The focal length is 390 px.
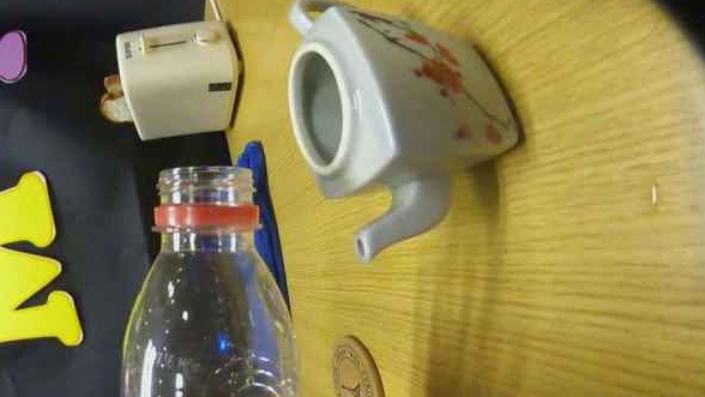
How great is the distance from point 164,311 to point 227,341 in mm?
18

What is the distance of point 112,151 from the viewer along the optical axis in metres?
0.54

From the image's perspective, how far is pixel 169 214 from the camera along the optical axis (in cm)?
9.2

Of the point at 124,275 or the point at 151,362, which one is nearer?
the point at 151,362

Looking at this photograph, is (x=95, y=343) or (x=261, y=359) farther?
(x=95, y=343)

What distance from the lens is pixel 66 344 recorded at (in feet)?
1.48

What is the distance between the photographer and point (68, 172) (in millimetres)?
500

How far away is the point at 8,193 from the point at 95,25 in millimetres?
397

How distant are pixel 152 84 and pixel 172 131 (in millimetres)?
135

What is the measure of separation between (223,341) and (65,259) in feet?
1.89

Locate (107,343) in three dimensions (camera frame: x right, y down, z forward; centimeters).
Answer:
(-39.0, 25.9, 48.1)

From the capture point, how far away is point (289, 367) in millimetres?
94

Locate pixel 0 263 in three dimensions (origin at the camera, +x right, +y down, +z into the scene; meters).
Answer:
(-0.564, 0.087, 0.422)

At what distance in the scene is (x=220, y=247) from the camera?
0.10 metres

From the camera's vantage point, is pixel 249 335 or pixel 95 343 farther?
pixel 95 343

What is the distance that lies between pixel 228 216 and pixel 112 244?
53.9 centimetres

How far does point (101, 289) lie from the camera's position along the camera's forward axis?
1.612ft

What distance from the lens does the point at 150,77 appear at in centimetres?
36.8

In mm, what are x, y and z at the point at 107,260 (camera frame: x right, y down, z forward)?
(-381, 99, 503)

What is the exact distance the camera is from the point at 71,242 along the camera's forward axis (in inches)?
19.06

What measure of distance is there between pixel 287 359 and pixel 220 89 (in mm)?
413
